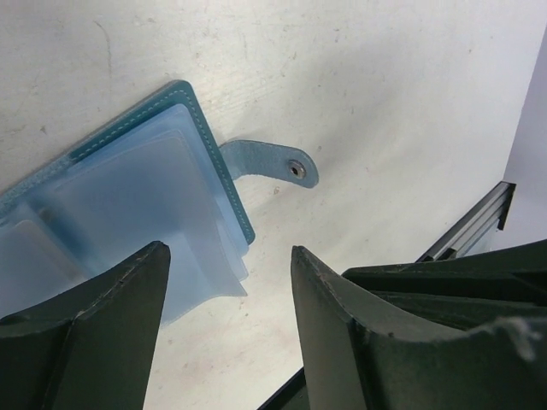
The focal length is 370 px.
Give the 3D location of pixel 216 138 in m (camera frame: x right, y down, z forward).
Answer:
(-0.029, -0.033, 0.184)

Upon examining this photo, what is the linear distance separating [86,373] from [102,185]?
0.292ft

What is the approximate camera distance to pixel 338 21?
0.722ft

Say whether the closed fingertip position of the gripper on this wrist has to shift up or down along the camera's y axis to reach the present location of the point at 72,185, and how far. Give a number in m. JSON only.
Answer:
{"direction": "up", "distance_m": 0.026}

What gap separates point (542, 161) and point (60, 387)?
68.8 cm

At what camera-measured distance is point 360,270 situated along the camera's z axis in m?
0.160

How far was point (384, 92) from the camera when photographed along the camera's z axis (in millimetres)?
280

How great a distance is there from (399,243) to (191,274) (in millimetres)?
274

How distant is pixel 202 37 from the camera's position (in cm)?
16.1

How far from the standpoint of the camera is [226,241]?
205 mm

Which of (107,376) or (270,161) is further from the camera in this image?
(270,161)

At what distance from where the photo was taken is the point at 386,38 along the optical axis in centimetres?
25.9

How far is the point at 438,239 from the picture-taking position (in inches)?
19.36

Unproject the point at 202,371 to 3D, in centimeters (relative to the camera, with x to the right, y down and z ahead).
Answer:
(-4.7, 11.1, 24.0)

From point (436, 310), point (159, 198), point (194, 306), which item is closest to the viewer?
point (436, 310)

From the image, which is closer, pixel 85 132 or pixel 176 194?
pixel 85 132

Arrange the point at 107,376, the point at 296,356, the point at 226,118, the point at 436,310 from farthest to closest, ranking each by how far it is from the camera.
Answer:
the point at 296,356, the point at 226,118, the point at 436,310, the point at 107,376

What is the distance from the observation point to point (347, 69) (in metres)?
0.240

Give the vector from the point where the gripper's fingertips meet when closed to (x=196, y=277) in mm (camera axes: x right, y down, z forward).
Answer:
(-24, 20, 49)

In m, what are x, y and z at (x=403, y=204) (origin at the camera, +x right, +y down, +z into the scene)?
(0.127, 0.000, 0.376)

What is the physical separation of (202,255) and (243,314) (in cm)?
7.5

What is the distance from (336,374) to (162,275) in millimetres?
80

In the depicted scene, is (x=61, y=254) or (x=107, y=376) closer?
(x=107, y=376)

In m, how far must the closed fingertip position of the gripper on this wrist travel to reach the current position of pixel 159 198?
0.042

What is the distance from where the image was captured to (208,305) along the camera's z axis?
222 millimetres

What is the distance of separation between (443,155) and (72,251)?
375 millimetres

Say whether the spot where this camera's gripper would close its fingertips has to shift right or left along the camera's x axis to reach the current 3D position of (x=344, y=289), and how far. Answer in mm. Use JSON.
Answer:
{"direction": "right", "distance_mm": 36}
